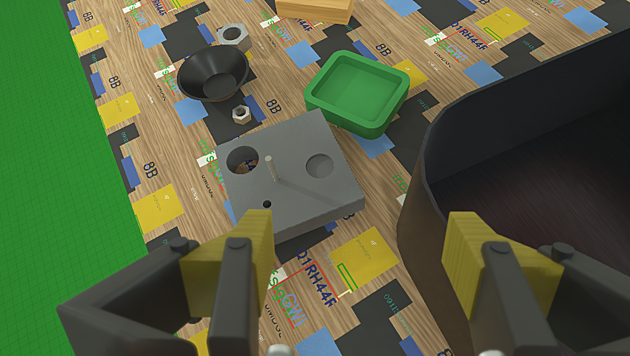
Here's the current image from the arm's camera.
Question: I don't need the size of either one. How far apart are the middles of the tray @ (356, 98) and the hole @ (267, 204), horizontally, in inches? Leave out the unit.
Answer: 6.6

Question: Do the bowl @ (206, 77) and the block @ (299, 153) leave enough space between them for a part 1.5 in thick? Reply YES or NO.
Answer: YES

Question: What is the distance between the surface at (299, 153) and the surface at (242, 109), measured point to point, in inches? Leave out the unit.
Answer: 4.2

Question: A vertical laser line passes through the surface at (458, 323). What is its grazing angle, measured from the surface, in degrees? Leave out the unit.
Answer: 0

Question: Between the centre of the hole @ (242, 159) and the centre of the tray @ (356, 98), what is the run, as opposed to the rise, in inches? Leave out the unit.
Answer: 5.9

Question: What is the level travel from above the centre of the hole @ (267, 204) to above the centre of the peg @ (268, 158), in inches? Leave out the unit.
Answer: 1.1

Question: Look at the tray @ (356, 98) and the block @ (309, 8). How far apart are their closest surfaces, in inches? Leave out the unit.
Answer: 2.7

